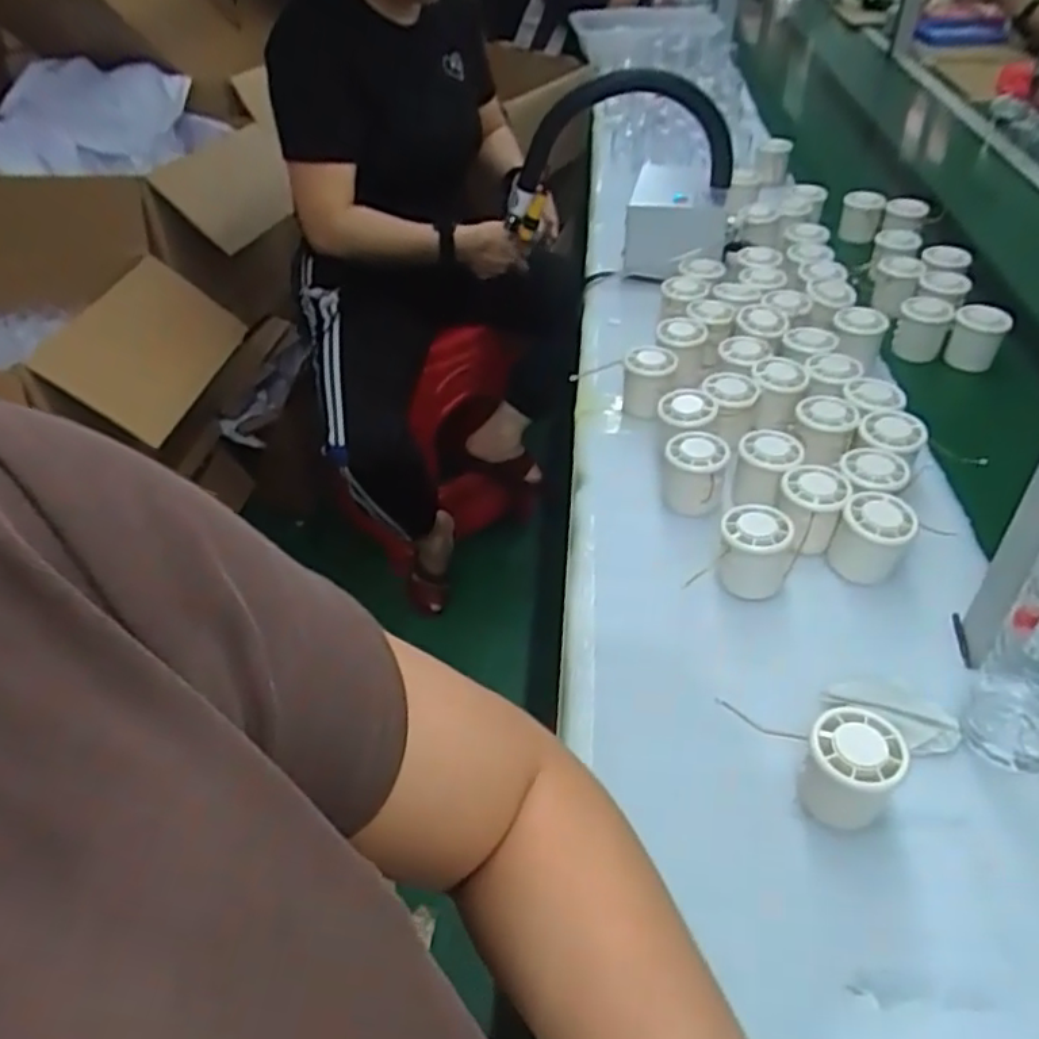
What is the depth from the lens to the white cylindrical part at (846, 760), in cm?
49.9
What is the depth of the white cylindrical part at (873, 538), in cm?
65.3
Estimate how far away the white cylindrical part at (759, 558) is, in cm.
65.1
